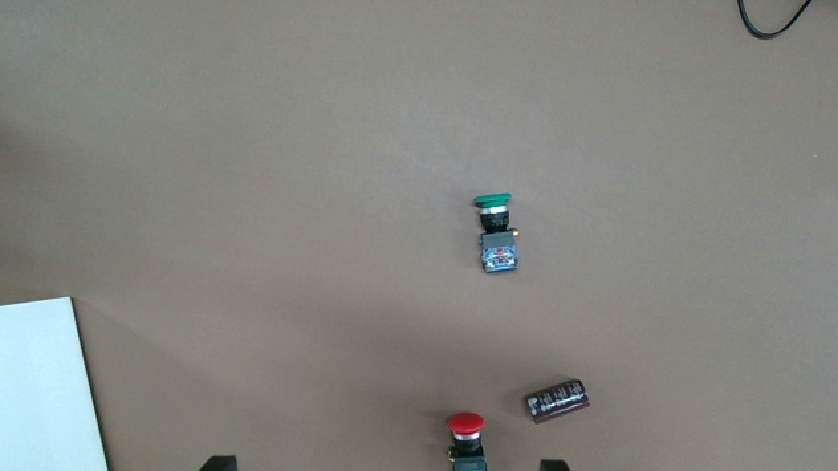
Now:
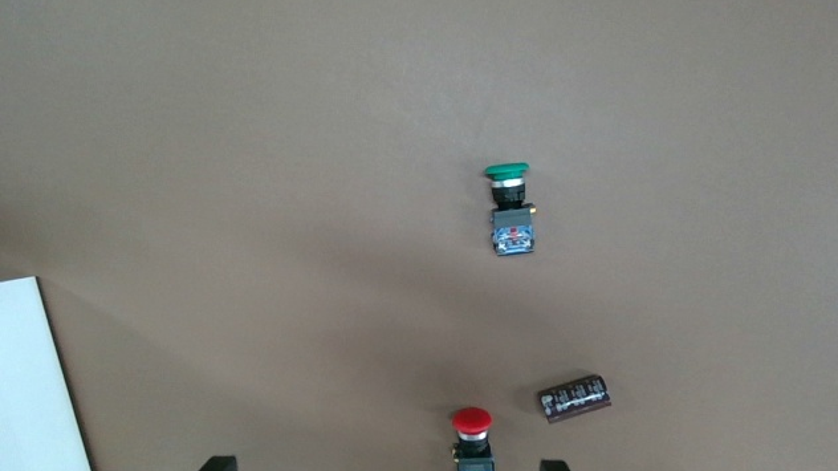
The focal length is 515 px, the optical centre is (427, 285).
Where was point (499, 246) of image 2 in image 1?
[487, 264]
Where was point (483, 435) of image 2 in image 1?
[476, 435]
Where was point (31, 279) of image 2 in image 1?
[66, 299]
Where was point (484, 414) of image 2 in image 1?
[477, 417]
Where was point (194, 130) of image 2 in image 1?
[220, 166]
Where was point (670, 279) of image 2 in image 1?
[636, 292]
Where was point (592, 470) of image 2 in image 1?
[575, 468]
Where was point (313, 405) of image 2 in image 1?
[321, 412]
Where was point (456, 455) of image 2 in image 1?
[452, 455]
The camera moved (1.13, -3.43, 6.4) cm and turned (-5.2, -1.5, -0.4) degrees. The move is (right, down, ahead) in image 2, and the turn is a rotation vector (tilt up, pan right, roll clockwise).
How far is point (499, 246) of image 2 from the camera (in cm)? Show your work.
In image 1: (487, 264)
Lens distortion: small
Corrected for the turn = (487, 264) rotated by (5.2, 1.5, 0.4) degrees = (502, 217)
Shift in y = 217 − 246 = -29 px
Pixels from centre = 217 − 285 = -68 px
Depth = (focal length × move down − pixels from centre × move ahead) / shift = (515 × (-3.43) − (-68) × 6.4) / (-29) = (-1766.45 − (-435.2)) / (-29) = -1331.25 / (-29) = 45.9 cm
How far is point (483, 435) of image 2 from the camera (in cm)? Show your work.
In image 1: (476, 435)
Lens distortion: small
Corrected for the turn = (476, 435) rotated by (5.2, 1.5, 0.4) degrees = (488, 386)
Shift in y = 386 − 435 = -49 px
Pixels from centre = 386 − 285 = 101 px
Depth = (focal length × move down − pixels from centre × move ahead) / shift = (515 × (-3.43) − 101 × 6.4) / (-49) = (-1766.45 − 646.4) / (-49) = -2412.85 / (-49) = 49.2 cm
